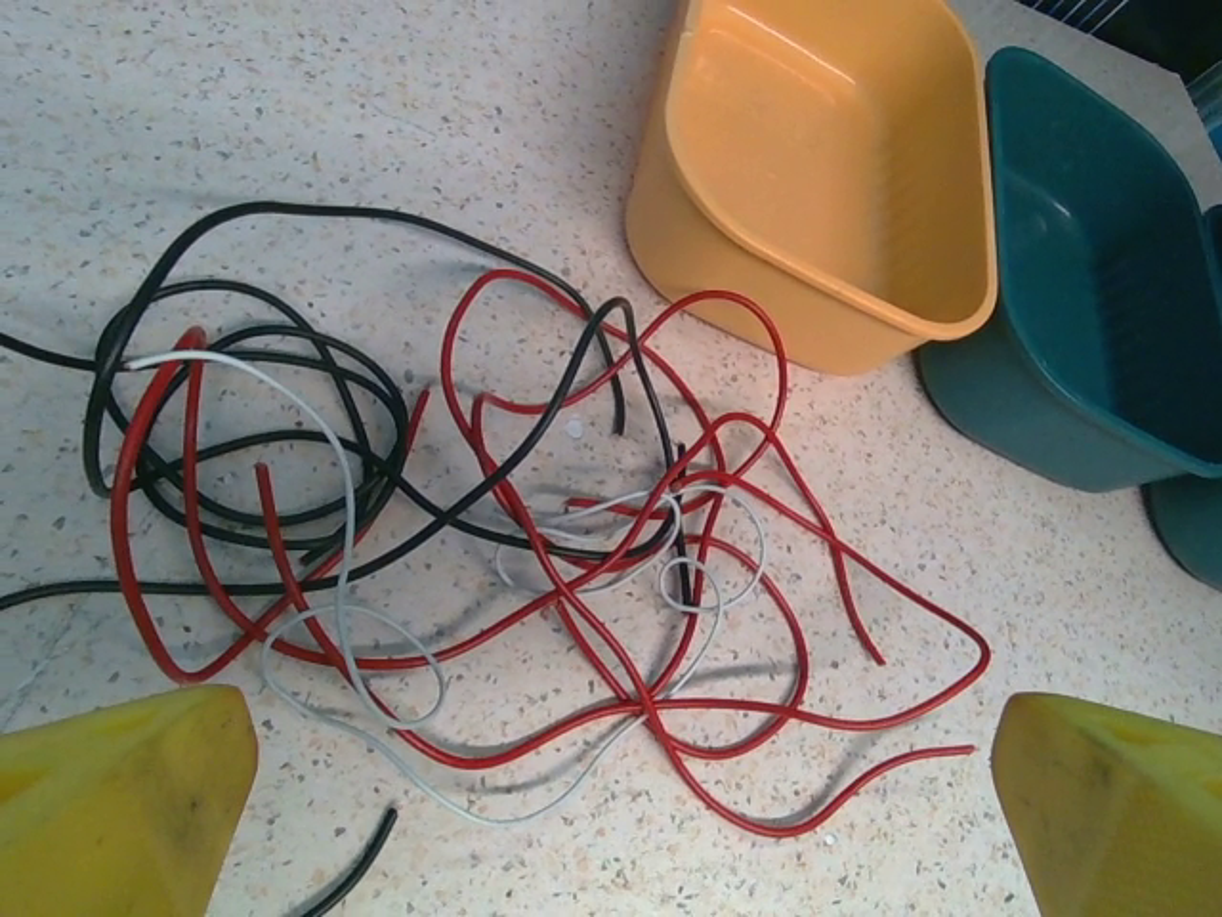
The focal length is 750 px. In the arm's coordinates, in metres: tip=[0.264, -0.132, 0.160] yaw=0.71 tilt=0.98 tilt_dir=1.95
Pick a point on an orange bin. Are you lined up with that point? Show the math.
Orange bin: at (812, 170)
Spot straight below the gripper: (416, 768)
Error right in the picture: about 0.179 m
Error up in the picture: about 0.301 m
Picture right, in the arm's axes = (cos(yaw), sin(yaw)) = (cos(0.71), sin(0.71)) = (0.758, 0.652)
Picture up, in the arm's axes = (-sin(yaw), cos(yaw)) = (-0.652, 0.758)
Move = error right * picture right + error up * picture up = 0.179 * (0.758, 0.652) + 0.301 * (-0.652, 0.758) = (-0.061, 0.345) m
Target = tip + move = (0.264, -0.132) + (-0.061, 0.345) = (0.203, 0.213) m
Distance to move = sqrt((-0.061)^2 + 0.345^2) = 0.350 m
Lined up (within 0.02 m)? 0.350 >= 0.02, so no
